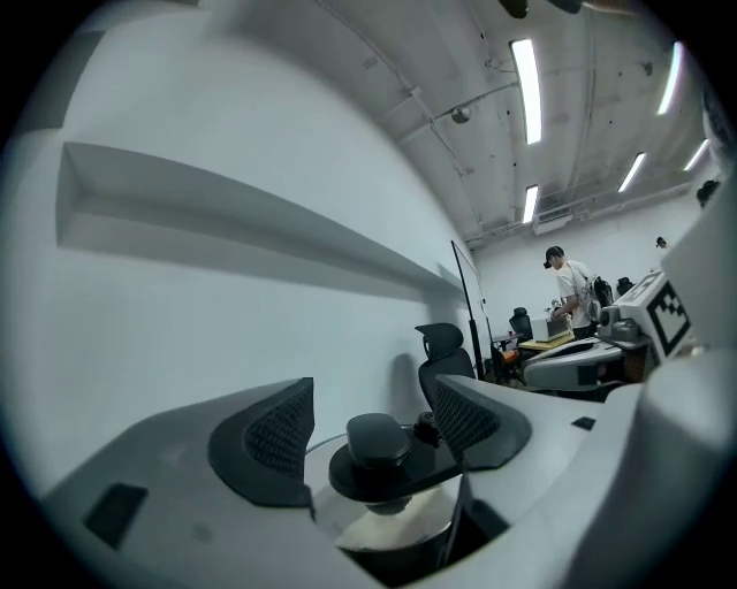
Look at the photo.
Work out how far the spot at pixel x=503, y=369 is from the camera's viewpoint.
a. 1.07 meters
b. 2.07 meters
b. 2.07 meters

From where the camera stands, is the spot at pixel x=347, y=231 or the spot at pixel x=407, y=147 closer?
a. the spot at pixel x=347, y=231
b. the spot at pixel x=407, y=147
a. the spot at pixel x=347, y=231

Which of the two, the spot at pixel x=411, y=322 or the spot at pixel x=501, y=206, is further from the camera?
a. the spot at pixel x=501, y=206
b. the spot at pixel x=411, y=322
a. the spot at pixel x=501, y=206

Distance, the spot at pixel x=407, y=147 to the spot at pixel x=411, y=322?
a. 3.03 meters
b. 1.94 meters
b. 1.94 meters

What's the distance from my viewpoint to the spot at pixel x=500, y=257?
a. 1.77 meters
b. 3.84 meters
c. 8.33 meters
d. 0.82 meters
b. 3.84 meters

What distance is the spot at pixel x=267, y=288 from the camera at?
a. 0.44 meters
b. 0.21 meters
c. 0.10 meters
a. 0.44 meters

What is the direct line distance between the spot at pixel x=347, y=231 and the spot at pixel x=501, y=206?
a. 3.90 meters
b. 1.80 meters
a. 3.90 meters

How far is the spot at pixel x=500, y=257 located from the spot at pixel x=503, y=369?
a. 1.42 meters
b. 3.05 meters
b. 3.05 meters

